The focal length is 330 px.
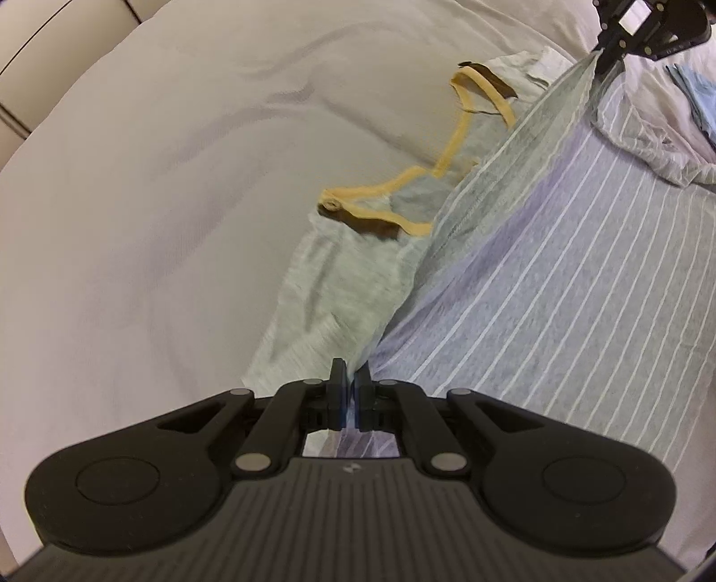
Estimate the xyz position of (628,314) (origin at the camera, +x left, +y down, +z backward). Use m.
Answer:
(-0.197, 0.013, -0.184)

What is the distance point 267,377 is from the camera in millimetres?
203

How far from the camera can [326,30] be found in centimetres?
32.0

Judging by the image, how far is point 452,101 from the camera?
26.0 cm

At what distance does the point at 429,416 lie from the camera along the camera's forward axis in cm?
8.3

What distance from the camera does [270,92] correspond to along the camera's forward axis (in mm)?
294

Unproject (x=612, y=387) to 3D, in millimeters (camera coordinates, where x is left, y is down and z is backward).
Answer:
(-172, 61, -172)

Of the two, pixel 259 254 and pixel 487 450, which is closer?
pixel 487 450

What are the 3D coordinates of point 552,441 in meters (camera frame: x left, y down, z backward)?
(-0.045, 0.033, -0.063)

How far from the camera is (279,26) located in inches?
13.38

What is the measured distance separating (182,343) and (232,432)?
0.598 ft

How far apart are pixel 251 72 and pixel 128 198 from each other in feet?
0.654

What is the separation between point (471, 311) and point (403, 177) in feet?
0.368

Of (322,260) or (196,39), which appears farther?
(196,39)

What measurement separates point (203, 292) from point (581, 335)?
274 mm

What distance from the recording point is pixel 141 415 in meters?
0.215

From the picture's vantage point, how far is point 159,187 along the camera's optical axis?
275 millimetres

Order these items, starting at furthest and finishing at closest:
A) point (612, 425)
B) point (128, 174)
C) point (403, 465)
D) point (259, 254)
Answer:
point (128, 174), point (259, 254), point (612, 425), point (403, 465)

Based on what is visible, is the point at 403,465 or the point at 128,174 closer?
the point at 403,465

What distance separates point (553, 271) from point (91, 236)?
0.432 metres

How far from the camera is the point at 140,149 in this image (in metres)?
0.300

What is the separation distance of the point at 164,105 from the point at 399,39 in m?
0.299

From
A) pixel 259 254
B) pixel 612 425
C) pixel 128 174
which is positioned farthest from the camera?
pixel 128 174
